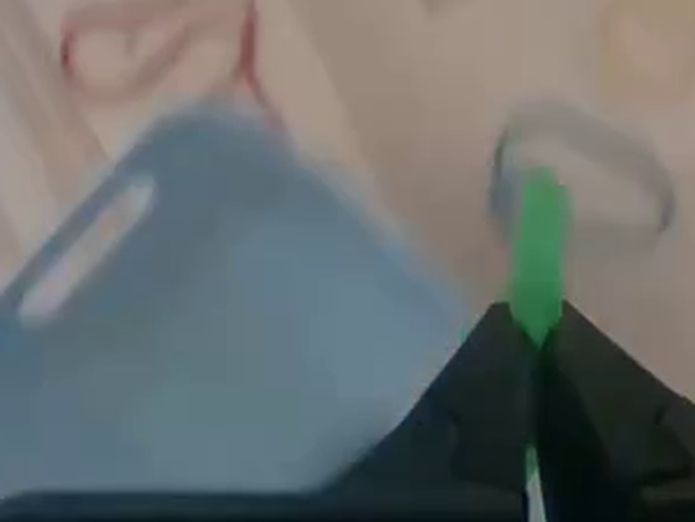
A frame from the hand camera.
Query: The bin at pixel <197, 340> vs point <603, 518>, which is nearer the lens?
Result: point <603, 518>
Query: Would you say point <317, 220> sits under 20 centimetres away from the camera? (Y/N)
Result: N.
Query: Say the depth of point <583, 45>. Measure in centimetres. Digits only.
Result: 26.7
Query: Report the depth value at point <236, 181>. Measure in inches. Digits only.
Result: 10.9
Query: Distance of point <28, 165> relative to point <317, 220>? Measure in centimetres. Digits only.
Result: 12.3
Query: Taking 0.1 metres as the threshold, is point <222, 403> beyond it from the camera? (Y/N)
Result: Y.
